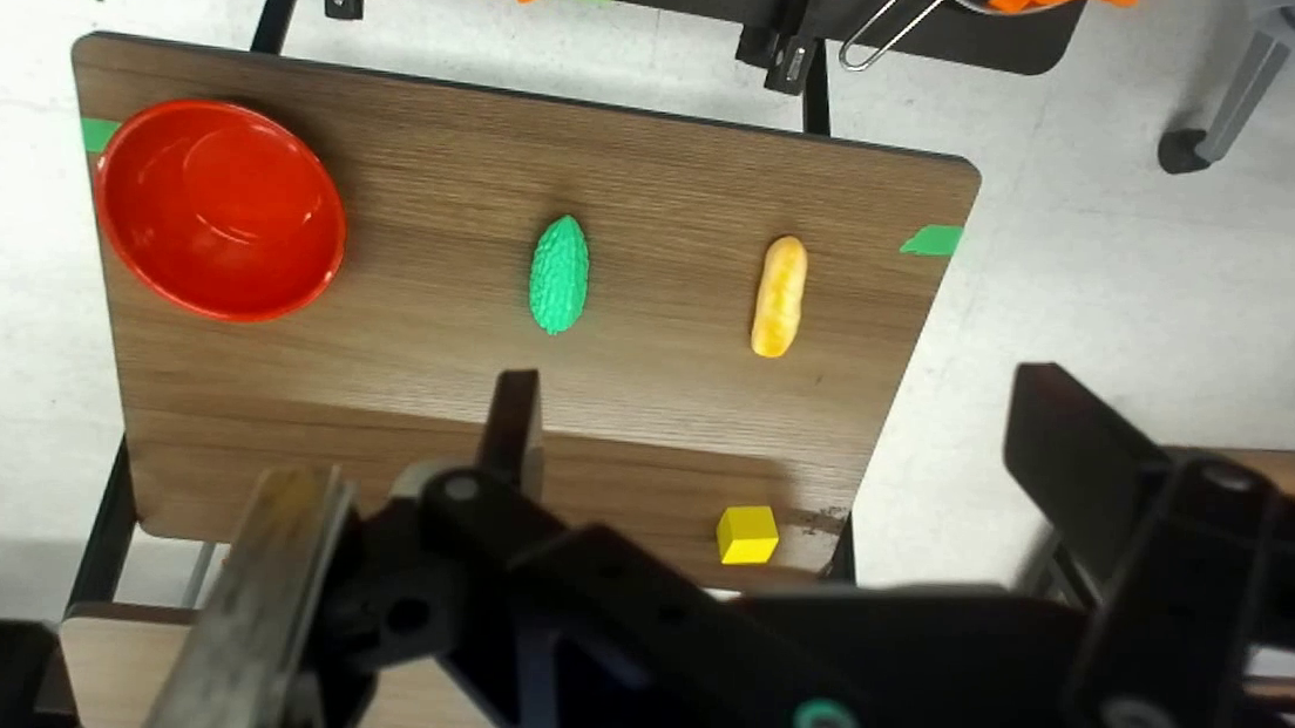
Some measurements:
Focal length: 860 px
Operator: I'd like to know the width of the yellow block.
[A] 0.058 meters [B] 0.034 meters [C] 0.020 meters
Robot: [A] 0.058 meters
Operator: How far does the yellow block lie from the point of view of this shot?
[A] 0.782 meters [B] 0.429 meters [C] 0.235 meters [D] 1.427 meters
Robot: [A] 0.782 meters
